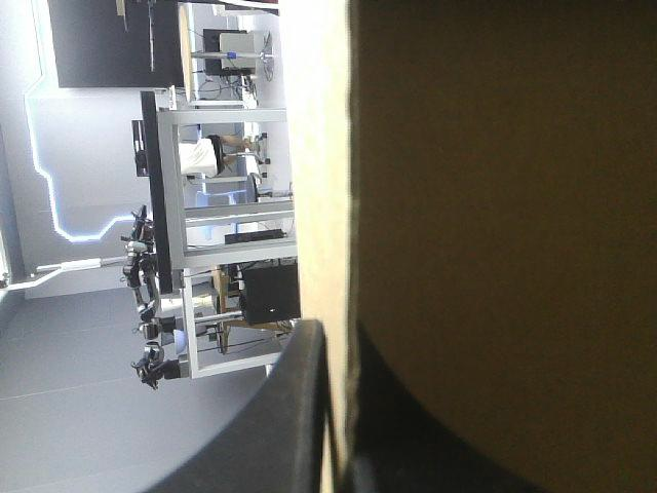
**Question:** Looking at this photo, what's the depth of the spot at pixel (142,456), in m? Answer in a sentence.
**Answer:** The camera sees the spot at pixel (142,456) at a depth of 3.11 meters.

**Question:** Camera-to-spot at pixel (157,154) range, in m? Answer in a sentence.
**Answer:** The spot at pixel (157,154) is at a depth of 2.03 meters.

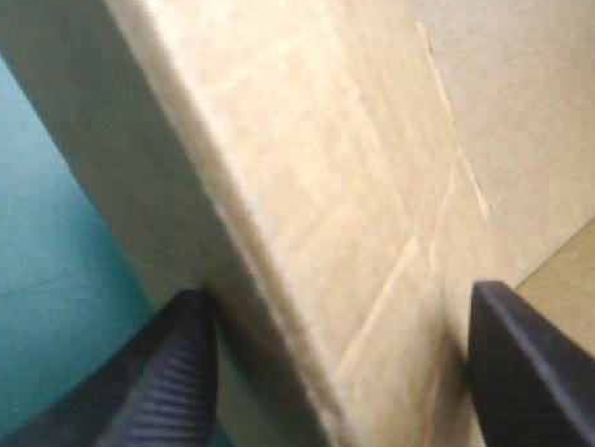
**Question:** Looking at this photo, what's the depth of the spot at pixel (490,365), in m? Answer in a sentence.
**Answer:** The camera sees the spot at pixel (490,365) at a depth of 0.11 meters.

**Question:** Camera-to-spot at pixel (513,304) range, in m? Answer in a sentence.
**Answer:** The spot at pixel (513,304) is at a depth of 0.10 meters.

